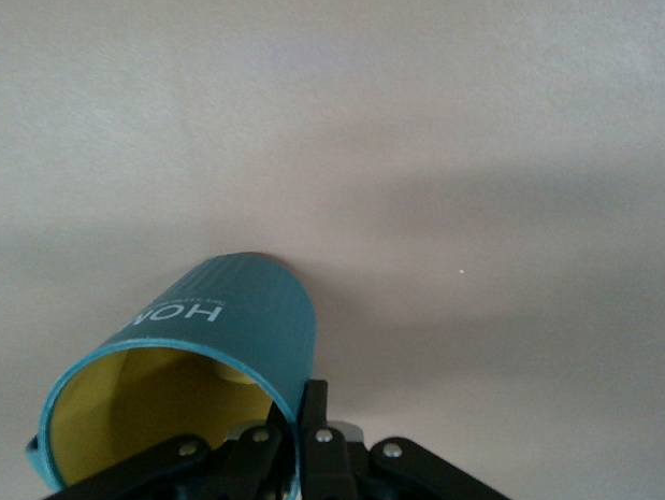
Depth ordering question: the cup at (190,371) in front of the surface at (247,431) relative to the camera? no
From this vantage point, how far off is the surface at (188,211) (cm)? 20.8
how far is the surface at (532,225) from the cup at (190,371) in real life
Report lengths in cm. 18.0
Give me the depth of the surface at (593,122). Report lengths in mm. 188
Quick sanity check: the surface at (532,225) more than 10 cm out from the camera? yes
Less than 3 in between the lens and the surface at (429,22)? no
